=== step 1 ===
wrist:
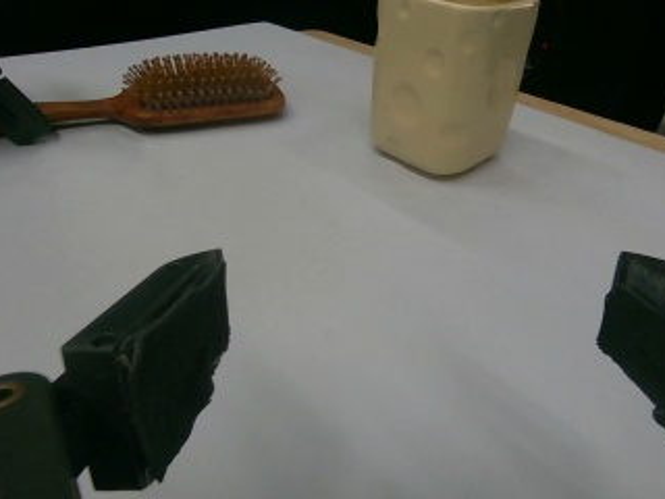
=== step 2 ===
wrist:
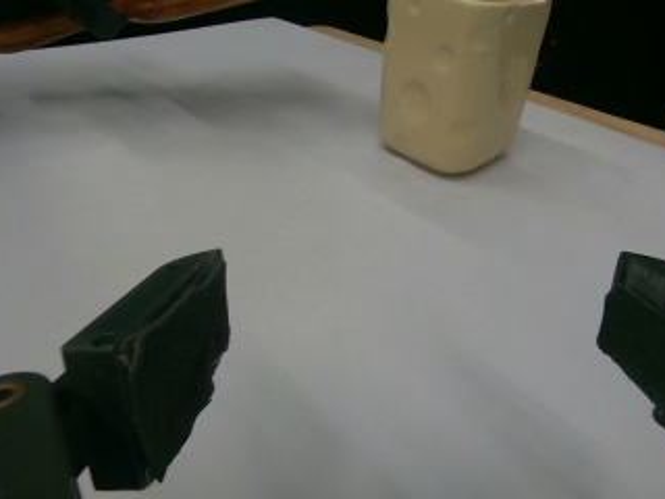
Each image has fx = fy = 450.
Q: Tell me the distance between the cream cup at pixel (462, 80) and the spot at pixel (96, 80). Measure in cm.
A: The actual distance between the cream cup at pixel (462, 80) and the spot at pixel (96, 80) is close to 35.7 centimetres.
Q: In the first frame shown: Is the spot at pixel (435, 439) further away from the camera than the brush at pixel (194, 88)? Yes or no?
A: no
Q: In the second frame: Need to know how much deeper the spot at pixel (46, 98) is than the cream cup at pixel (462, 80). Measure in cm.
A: The depth of the spot at pixel (46, 98) minus the depth of the cream cup at pixel (462, 80) comes out to 14.4 centimetres.
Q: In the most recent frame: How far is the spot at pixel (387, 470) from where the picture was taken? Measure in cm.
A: The z-distance from the camera to the spot at pixel (387, 470) is 15.3 centimetres.
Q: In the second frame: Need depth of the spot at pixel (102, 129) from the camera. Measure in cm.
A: The camera is separated from the spot at pixel (102, 129) by 36.0 centimetres.
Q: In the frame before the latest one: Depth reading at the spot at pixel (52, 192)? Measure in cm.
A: The z-distance from the camera to the spot at pixel (52, 192) is 29.5 centimetres.
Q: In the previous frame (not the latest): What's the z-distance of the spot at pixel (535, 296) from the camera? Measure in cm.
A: The scene depth at the spot at pixel (535, 296) is 22.1 centimetres.
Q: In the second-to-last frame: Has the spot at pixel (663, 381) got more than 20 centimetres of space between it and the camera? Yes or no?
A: no
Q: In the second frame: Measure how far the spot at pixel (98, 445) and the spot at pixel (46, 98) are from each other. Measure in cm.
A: The distance of the spot at pixel (98, 445) from the spot at pixel (46, 98) is about 43.0 centimetres.
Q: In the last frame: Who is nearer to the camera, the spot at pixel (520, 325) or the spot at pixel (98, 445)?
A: Of the spot at pixel (520, 325) and the spot at pixel (98, 445), the shallower in depth is the spot at pixel (98, 445).
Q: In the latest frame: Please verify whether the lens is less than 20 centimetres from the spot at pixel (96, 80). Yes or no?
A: no
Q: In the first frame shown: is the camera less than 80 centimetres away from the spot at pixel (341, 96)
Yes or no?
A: yes
